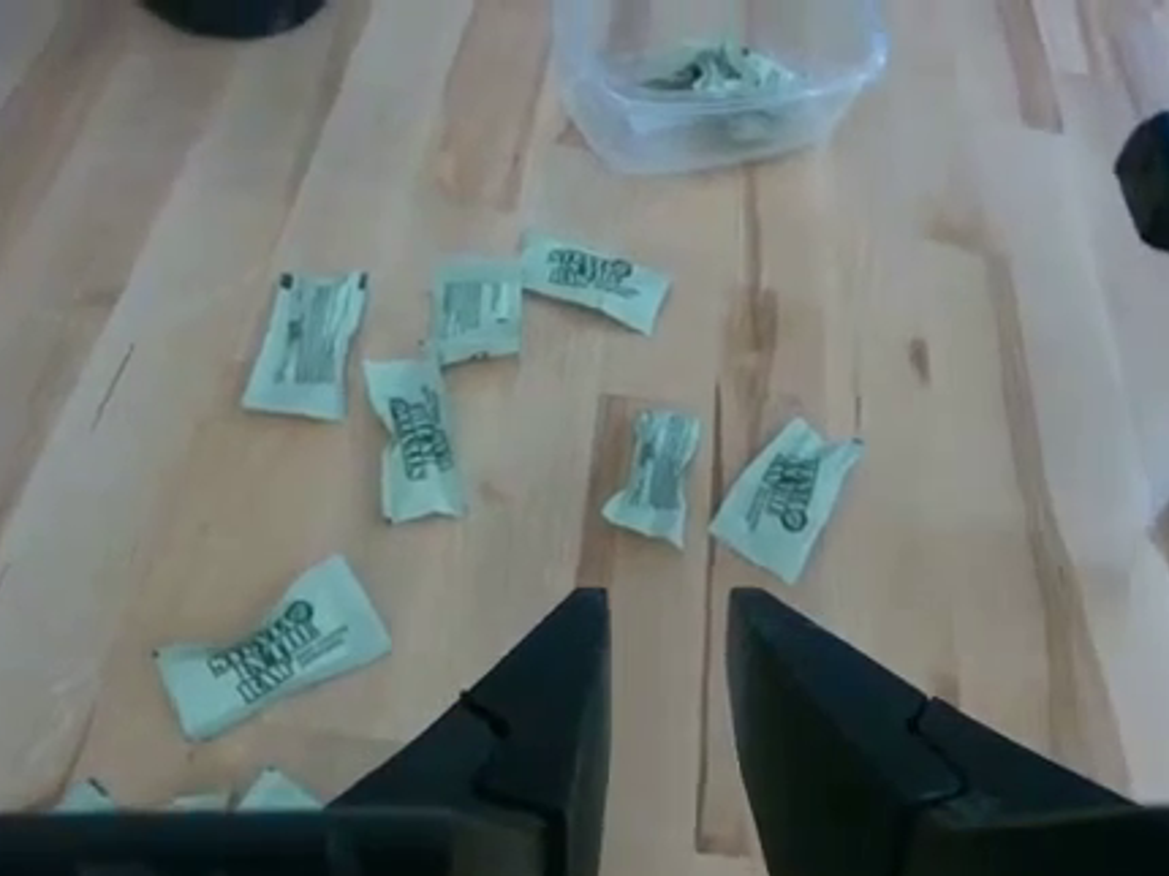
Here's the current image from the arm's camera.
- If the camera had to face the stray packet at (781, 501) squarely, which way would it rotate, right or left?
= right
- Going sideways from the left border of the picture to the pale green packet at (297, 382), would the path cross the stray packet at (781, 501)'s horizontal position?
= no
